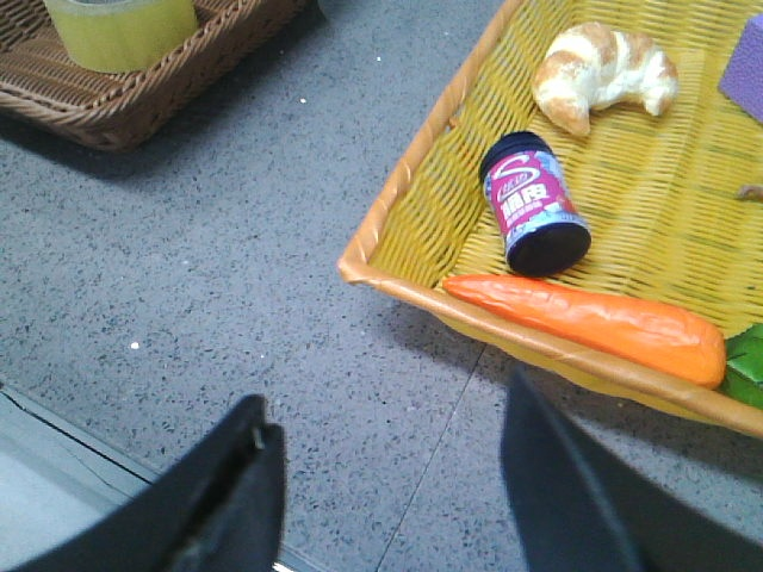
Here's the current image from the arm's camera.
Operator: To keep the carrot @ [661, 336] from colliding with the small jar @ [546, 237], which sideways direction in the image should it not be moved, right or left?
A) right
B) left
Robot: B) left
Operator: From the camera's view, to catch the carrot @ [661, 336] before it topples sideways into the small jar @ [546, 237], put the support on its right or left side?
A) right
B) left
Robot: B) left
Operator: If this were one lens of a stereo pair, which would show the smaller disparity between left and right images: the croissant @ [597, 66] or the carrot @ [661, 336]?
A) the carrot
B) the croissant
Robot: B) the croissant
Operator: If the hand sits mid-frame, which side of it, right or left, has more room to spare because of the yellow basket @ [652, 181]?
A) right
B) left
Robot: B) left
